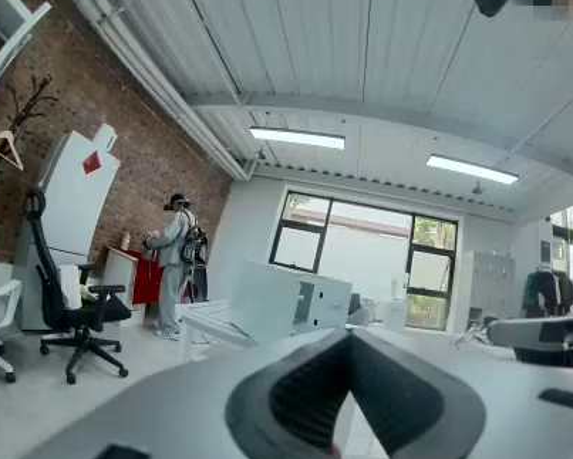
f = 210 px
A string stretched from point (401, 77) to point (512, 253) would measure 398 centimetres.
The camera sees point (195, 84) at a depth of 247 centimetres.
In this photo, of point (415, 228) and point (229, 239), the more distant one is point (229, 239).
